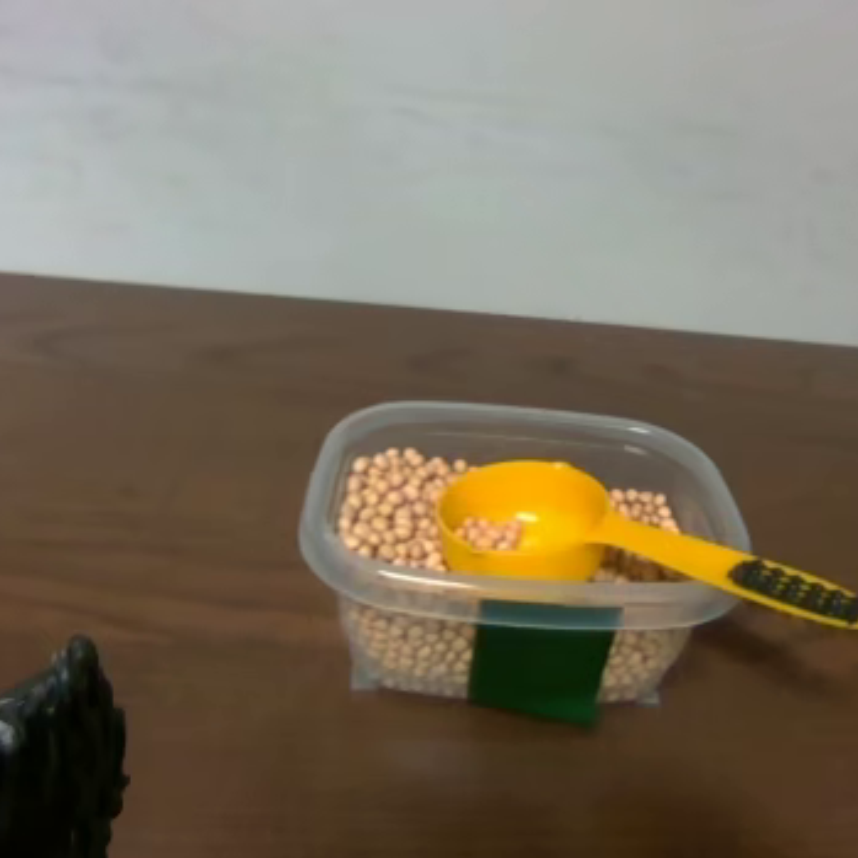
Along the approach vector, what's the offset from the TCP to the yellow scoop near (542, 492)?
~0.215 meters

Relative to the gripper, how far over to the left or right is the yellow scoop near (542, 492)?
right: 0.016 meters

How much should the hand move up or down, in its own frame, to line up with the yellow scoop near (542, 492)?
down: 0.084 meters

